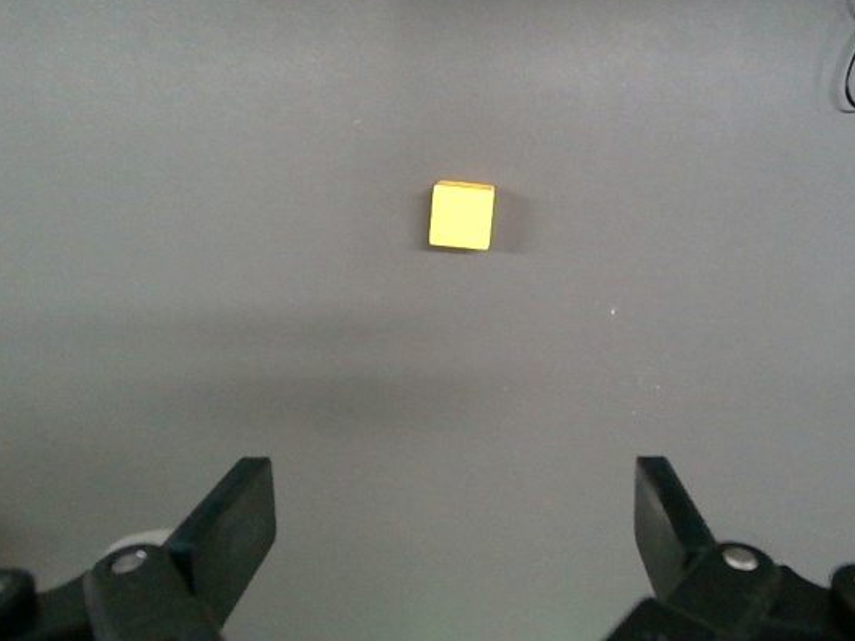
how wide the block @ <463, 203> is?
Best guess: 49 mm.

